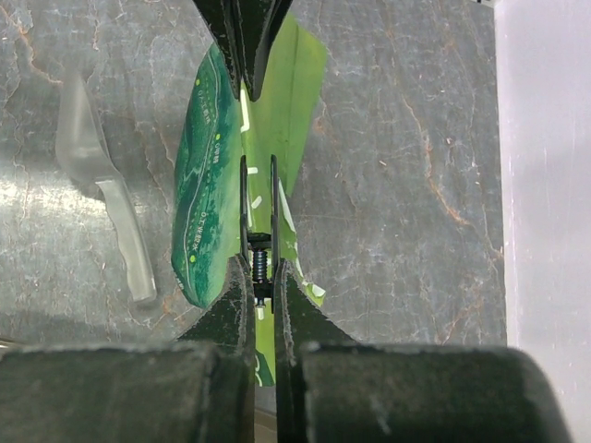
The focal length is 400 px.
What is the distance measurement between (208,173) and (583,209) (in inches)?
16.62

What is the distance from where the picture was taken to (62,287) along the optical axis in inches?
13.42

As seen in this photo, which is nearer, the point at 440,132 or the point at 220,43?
the point at 220,43

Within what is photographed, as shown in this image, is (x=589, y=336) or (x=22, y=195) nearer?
(x=22, y=195)

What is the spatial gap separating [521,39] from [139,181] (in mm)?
551

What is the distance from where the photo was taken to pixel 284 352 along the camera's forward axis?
70mm

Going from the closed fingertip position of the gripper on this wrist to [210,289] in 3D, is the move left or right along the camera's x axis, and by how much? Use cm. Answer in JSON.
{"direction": "left", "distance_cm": 4.4}

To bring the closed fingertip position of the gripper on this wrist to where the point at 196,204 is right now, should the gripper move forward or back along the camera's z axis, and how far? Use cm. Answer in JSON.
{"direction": "forward", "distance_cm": 12.6}

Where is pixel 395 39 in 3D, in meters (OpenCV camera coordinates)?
(0.132, -0.241, 0.533)

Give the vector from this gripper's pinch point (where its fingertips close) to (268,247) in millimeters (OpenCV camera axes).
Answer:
(0, -8, 2)

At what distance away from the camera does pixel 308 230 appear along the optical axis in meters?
0.43

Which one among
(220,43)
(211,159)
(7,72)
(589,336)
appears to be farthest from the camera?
(589,336)

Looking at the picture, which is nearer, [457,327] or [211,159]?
[211,159]

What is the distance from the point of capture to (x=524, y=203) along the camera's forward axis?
1.723ft

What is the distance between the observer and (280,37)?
10.06 inches

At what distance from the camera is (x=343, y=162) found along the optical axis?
0.47 metres

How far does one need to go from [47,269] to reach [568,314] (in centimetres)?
53.5

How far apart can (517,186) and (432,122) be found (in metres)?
0.14

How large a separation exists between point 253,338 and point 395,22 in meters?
0.56

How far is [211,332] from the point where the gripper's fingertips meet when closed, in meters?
0.07

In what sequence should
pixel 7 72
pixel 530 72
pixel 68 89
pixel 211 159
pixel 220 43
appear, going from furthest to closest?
pixel 530 72 > pixel 7 72 > pixel 68 89 > pixel 211 159 > pixel 220 43

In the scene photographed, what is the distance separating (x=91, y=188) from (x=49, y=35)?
163 mm

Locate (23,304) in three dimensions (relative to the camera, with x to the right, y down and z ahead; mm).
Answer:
(-235, 72, 328)

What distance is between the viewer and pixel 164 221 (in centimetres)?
38.3

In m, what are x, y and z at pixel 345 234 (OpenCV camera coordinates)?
(0.055, 0.015, 0.449)

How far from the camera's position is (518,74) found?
1.860ft

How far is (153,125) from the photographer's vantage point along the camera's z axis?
0.40m
